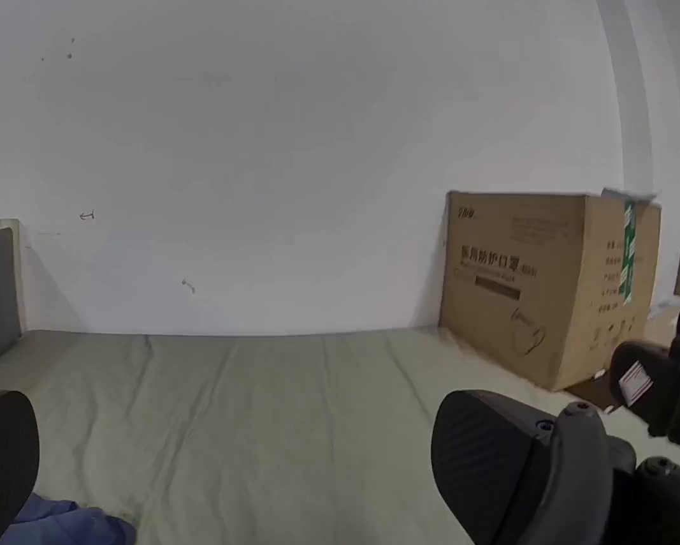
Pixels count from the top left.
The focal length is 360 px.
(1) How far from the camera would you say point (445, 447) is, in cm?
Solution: It's about 9 centimetres away.
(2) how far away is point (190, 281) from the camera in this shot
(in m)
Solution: The depth is 1.07 metres.
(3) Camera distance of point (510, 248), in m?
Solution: Depth: 1.05 metres.
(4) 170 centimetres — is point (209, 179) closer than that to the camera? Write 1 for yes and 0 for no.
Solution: 1
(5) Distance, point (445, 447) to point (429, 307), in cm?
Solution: ~135 centimetres
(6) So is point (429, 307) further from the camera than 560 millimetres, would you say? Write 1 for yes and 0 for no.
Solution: 1
